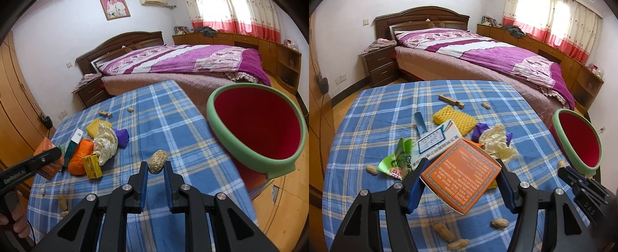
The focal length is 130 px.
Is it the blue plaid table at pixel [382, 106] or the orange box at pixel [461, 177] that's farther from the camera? The blue plaid table.
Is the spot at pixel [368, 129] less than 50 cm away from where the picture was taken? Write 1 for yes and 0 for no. 1
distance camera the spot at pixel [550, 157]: 23.4 cm.
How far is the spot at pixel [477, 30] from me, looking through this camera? 270.5 cm.
